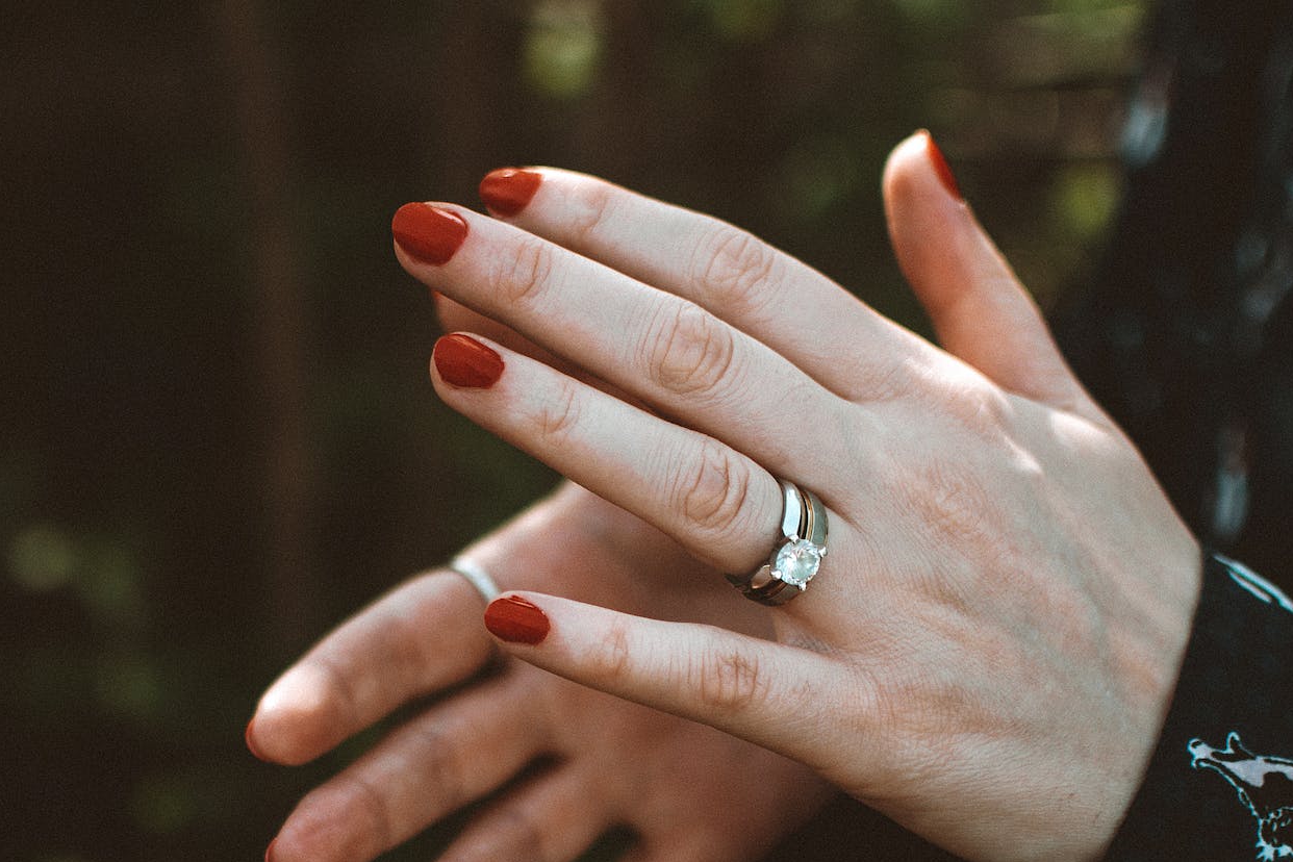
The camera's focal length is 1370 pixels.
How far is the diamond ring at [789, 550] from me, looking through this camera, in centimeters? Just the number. 23.4
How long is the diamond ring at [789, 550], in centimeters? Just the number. 2.1
